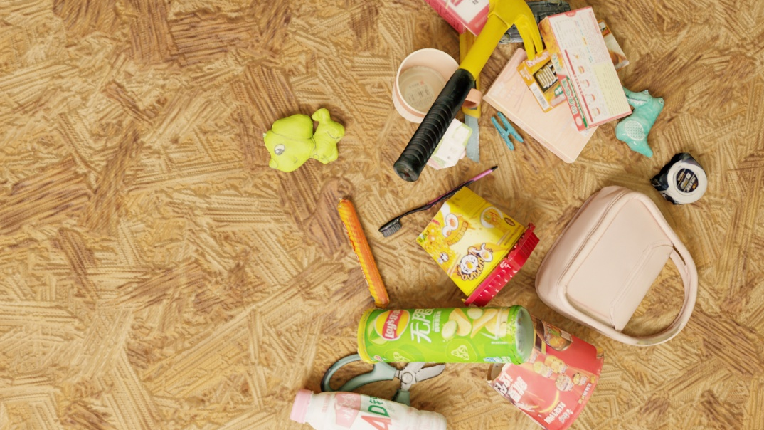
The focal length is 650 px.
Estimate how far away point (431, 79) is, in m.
0.810
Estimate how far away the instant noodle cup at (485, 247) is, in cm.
85.2
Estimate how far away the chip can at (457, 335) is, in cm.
81.9
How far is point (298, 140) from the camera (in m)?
0.847
